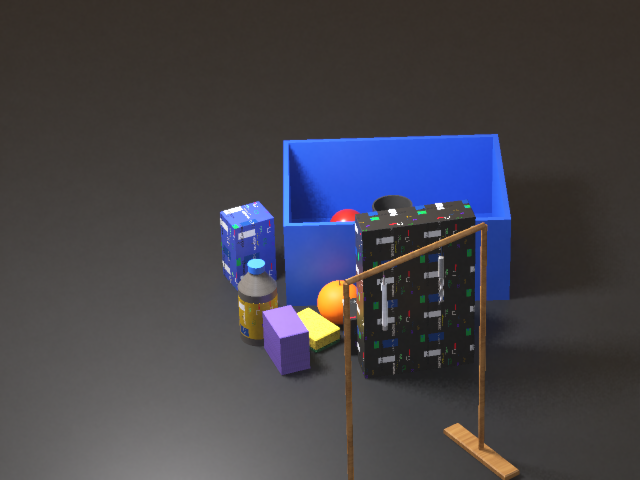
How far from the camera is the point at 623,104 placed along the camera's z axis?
15.741ft

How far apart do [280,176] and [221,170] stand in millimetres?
120

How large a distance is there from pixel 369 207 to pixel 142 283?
468 millimetres

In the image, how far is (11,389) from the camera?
13.189 ft

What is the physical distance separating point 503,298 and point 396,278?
35.3 centimetres

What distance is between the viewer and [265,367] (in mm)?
4055

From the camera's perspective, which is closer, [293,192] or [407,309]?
[407,309]

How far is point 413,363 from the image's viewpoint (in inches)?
158.37

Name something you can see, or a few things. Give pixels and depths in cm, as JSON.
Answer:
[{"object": "block", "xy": [286, 340], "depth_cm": 399.8}, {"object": "sponge", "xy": [319, 330], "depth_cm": 409.4}]

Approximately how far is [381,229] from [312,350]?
0.329m

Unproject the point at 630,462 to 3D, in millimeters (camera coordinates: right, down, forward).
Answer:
(504, 361, 3806)

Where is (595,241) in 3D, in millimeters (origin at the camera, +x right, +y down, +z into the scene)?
(513, 3, 4365)

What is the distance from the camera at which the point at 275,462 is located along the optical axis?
150.80 inches

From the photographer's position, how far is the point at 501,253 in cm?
415.7

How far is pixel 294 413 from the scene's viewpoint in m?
3.941

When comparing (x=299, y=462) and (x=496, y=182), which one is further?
(x=496, y=182)

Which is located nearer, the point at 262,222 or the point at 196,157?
the point at 262,222

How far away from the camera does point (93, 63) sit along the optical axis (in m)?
5.008
